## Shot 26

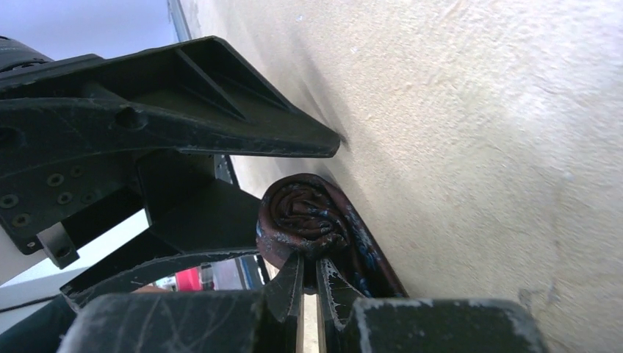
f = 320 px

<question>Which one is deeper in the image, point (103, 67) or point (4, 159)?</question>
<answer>point (103, 67)</answer>
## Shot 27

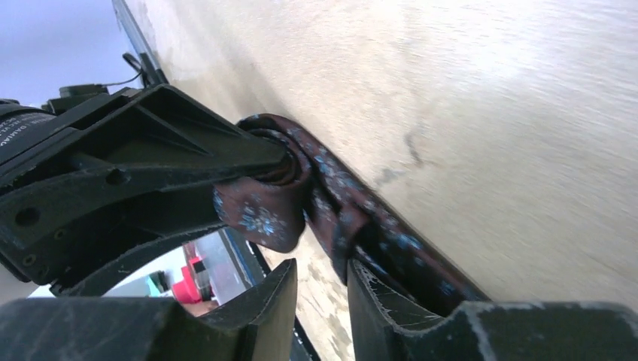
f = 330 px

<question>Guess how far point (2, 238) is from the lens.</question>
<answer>126 mm</answer>
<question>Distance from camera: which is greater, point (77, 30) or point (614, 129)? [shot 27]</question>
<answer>point (77, 30)</answer>
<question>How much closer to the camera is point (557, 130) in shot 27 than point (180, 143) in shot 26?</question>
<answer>43 mm</answer>
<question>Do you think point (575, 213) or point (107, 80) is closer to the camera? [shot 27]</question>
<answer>point (575, 213)</answer>
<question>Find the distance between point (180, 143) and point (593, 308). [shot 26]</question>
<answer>128 mm</answer>
